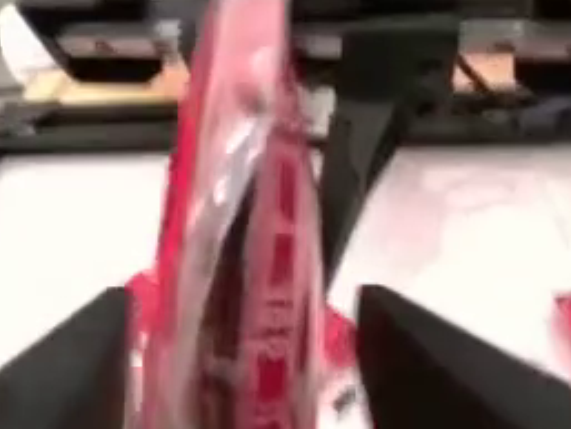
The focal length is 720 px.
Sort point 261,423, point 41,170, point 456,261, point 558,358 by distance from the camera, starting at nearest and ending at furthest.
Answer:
point 261,423 → point 558,358 → point 456,261 → point 41,170

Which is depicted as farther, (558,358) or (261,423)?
(558,358)

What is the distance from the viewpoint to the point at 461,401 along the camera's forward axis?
7.7 cm

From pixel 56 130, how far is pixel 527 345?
17.76 inches

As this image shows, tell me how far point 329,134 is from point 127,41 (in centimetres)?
7.9

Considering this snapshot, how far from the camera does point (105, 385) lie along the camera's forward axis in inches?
3.12

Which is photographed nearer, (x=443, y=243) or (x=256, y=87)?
(x=256, y=87)

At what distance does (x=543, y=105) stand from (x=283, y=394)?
0.574 m

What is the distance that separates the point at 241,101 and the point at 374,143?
0.114m

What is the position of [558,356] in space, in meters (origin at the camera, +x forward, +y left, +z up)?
(0.444, -0.156, -0.083)

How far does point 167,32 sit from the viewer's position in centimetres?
23.4

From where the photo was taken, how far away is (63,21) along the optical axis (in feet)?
0.754

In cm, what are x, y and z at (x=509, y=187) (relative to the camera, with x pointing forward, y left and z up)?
(57.7, -16.8, 2.1)

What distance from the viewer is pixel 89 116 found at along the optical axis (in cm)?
68.0

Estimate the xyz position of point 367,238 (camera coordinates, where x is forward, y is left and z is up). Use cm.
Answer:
(53.7, -5.7, -1.8)

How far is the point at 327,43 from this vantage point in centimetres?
22.5

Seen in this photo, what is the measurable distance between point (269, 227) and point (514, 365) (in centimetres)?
3.3

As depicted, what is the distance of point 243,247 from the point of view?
9.3 cm

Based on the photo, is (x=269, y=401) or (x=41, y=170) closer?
(x=269, y=401)

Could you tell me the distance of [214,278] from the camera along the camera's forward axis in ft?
0.299

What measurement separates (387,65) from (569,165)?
1.406 feet

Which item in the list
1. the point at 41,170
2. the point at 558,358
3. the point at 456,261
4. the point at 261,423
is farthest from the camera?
the point at 41,170

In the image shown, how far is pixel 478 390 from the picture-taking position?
7.5 cm
